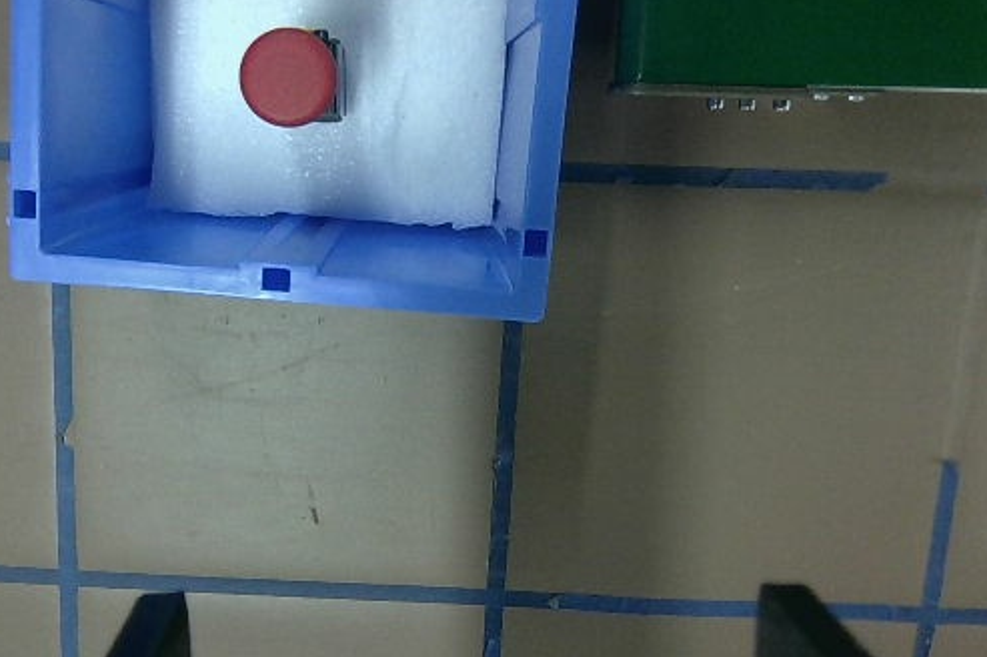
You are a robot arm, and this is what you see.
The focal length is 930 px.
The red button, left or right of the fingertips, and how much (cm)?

5.4 centimetres to the left.

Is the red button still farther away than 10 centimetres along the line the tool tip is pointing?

Yes.

